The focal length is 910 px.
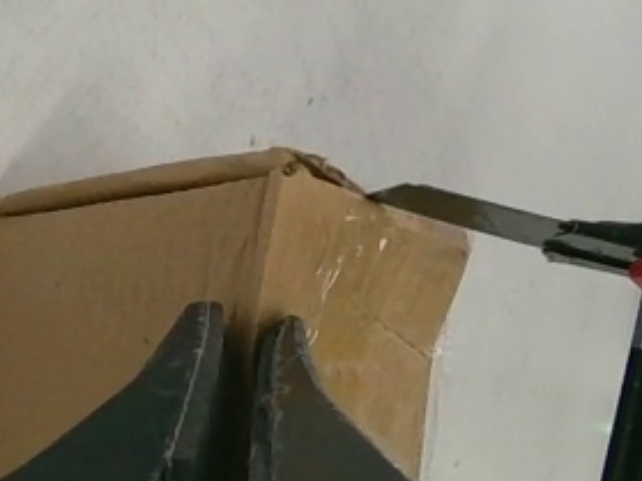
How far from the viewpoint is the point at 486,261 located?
0.398 m

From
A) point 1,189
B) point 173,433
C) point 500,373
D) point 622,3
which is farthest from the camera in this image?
point 622,3

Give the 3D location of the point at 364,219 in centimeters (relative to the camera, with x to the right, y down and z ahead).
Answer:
(0.7, -0.3, 15.1)

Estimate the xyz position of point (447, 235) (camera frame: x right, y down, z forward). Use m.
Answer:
(0.024, -0.001, 0.177)

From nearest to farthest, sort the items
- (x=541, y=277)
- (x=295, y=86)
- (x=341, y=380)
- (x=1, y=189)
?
(x=341, y=380), (x=1, y=189), (x=295, y=86), (x=541, y=277)

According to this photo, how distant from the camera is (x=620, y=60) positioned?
0.540 m

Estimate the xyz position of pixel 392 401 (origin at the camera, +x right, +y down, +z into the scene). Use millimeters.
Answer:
(13, 29, 167)

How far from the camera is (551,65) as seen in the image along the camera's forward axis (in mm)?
460

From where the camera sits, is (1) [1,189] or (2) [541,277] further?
(2) [541,277]

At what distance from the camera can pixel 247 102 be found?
27.8 centimetres

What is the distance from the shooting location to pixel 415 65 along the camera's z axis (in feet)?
1.168

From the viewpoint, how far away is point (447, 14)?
37.7 centimetres

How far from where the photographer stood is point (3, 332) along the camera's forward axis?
0.182 m

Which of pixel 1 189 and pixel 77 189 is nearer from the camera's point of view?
pixel 77 189

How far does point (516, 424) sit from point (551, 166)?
0.129m

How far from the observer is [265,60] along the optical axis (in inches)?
11.21

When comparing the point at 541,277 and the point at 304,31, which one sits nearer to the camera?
the point at 304,31

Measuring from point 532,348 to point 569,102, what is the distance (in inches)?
5.28

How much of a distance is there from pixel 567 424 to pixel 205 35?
29.5cm

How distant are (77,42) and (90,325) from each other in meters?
0.097

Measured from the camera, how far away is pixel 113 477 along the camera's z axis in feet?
0.262

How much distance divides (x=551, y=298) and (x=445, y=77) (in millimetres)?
137

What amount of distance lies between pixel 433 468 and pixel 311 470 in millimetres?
286
